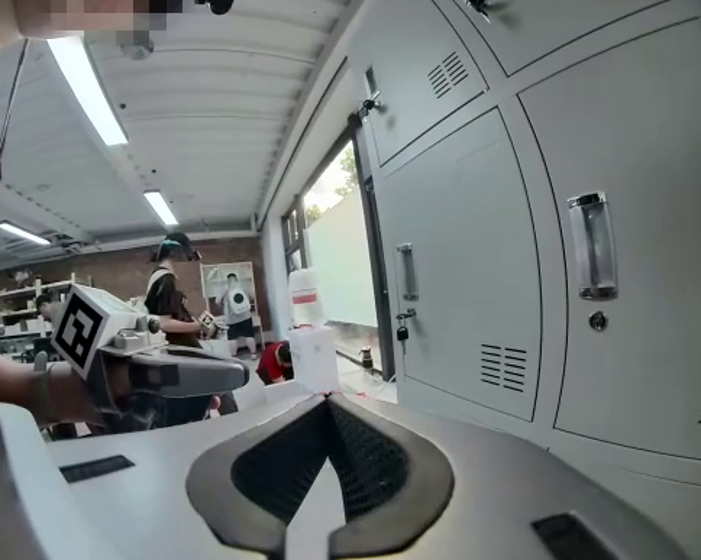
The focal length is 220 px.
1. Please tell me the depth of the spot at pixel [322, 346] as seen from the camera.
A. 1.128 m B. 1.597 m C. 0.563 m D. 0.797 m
B
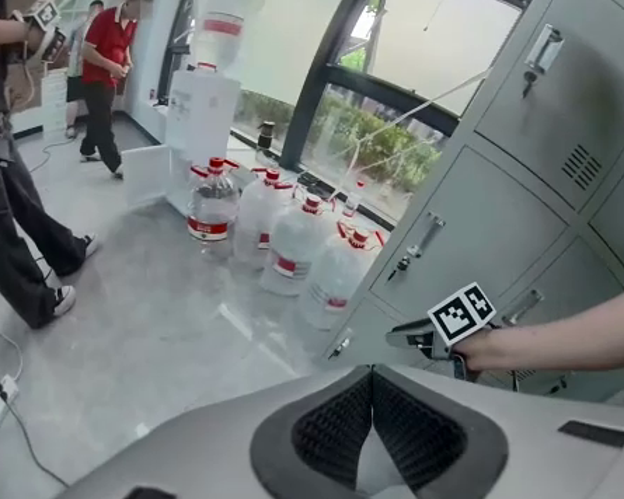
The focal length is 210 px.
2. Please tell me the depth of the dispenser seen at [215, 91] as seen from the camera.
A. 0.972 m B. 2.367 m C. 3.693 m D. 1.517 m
A
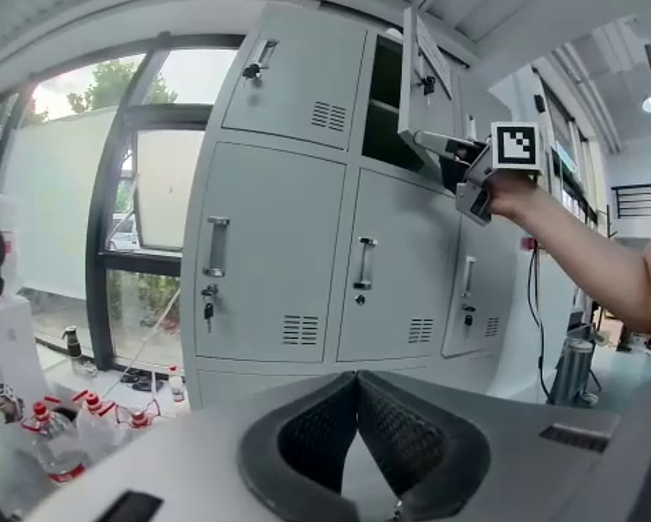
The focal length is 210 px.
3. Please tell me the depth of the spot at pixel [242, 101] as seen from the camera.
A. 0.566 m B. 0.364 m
B
